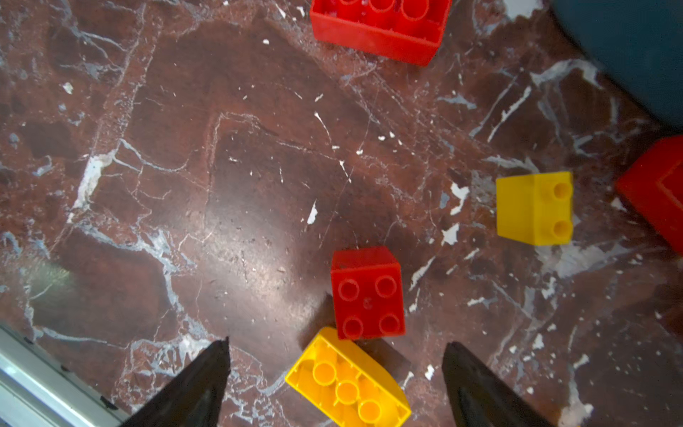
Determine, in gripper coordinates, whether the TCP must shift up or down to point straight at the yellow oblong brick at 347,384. down
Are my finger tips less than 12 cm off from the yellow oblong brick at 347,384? yep
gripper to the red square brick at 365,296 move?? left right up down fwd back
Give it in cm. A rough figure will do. right by 1 cm / up by 1 cm / forward by 2 cm
